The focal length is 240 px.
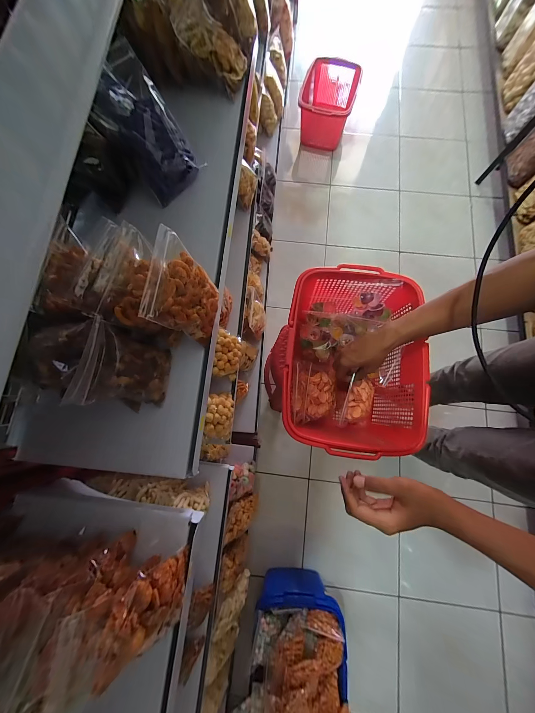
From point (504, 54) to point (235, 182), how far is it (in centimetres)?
216.3

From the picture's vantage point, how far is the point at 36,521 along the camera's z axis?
0.325 metres

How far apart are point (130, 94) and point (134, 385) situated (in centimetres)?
47.6

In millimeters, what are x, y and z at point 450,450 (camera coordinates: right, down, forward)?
(491, 252, 652)

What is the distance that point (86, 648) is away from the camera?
0.225 metres

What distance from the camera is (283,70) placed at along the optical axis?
1.402 m

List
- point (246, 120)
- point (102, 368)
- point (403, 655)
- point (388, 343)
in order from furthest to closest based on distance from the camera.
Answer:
point (403, 655)
point (246, 120)
point (388, 343)
point (102, 368)

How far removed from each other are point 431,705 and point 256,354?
1.551 meters

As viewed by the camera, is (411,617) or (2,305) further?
(411,617)

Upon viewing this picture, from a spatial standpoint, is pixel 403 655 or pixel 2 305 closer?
pixel 2 305

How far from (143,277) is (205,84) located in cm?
47.7

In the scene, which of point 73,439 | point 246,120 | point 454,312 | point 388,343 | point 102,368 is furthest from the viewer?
point 246,120

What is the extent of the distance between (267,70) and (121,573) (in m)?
2.002

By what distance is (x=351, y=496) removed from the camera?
380mm

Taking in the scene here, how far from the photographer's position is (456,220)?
153.6 centimetres

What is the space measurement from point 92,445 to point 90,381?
0.506ft

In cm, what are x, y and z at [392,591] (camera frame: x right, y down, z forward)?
(59.1, 111.7, 115.1)

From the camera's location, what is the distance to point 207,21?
1.406 feet

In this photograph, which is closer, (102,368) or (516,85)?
(102,368)

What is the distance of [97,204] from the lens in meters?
0.424

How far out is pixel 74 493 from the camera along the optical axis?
360mm

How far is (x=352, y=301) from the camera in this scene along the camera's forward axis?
0.654 metres

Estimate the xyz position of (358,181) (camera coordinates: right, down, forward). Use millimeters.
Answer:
(667, -1282, 1779)
